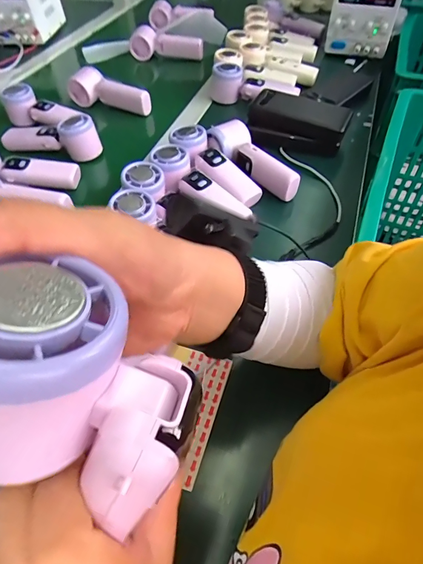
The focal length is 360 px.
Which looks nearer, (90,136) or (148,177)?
(148,177)

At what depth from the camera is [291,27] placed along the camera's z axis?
0.850 m

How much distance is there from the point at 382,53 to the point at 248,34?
0.946ft

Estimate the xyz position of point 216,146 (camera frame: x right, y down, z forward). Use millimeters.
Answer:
(7, -199, 521)

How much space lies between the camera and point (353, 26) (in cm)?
72.9

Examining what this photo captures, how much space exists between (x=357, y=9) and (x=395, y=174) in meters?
0.330

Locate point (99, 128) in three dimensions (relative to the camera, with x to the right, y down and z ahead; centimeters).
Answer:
(-23.0, -31.4, 72.6)

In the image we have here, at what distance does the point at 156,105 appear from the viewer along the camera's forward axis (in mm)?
934

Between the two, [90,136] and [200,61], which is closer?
[90,136]

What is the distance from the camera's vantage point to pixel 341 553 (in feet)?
0.576

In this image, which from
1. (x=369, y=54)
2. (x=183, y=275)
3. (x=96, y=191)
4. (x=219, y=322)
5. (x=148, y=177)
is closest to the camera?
(x=183, y=275)

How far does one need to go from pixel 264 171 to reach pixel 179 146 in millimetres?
126

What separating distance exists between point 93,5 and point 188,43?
2.070ft

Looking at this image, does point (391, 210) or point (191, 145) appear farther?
point (391, 210)

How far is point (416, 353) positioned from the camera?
207 mm

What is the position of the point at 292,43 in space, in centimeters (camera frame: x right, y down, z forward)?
(17.8, -52.5, 78.2)

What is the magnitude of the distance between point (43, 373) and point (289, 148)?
1.881 ft

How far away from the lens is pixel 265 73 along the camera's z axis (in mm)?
706

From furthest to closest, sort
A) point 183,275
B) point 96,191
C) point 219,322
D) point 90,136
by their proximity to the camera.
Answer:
point 96,191, point 90,136, point 219,322, point 183,275

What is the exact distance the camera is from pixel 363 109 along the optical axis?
63.9 centimetres

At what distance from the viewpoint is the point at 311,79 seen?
688 millimetres

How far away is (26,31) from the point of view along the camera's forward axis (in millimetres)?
874

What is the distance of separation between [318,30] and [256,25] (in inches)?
7.19
